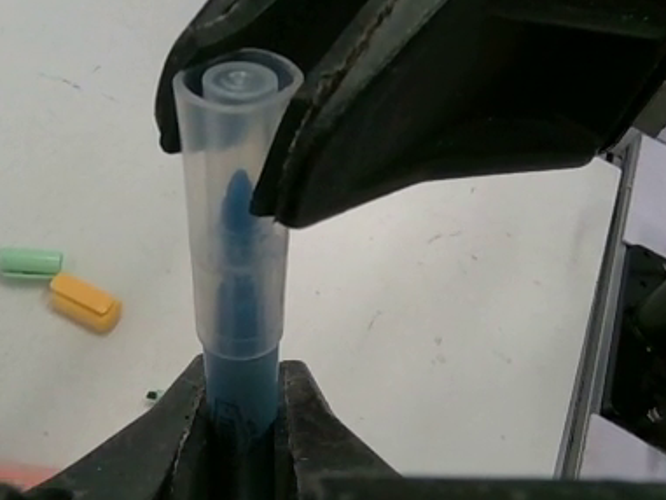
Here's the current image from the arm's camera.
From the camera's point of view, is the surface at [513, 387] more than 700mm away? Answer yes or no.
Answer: no
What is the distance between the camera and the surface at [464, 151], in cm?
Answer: approx. 11.4cm
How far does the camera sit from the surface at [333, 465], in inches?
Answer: approx. 3.4in
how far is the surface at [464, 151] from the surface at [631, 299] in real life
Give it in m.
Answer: approx. 0.534m
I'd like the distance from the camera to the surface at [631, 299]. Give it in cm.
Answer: approx. 59.4cm
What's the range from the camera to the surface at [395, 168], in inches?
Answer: approx. 3.8in
